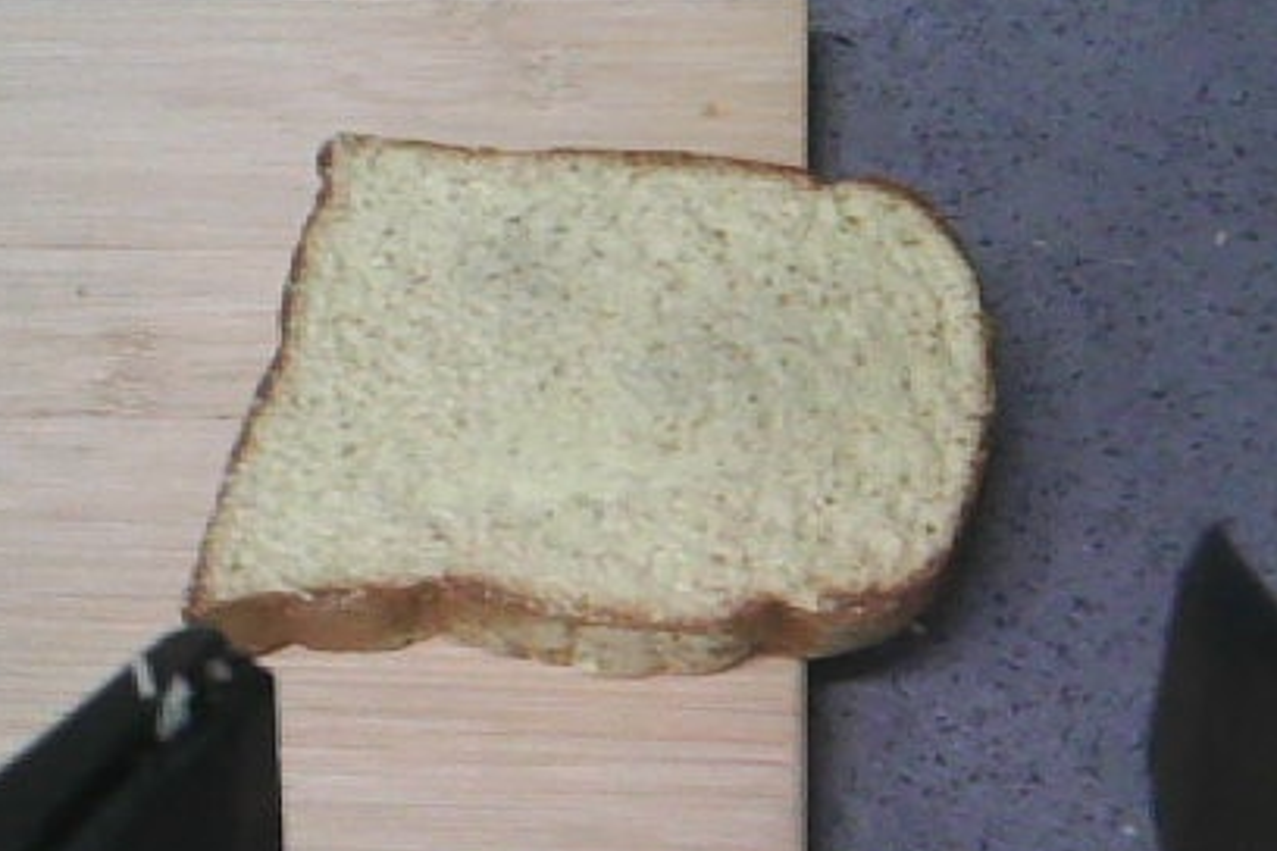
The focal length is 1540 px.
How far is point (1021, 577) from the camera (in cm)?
30.1
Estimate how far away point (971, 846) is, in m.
0.27
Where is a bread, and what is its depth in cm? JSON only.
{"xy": [615, 405], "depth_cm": 28.9}
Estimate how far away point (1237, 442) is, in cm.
31.6
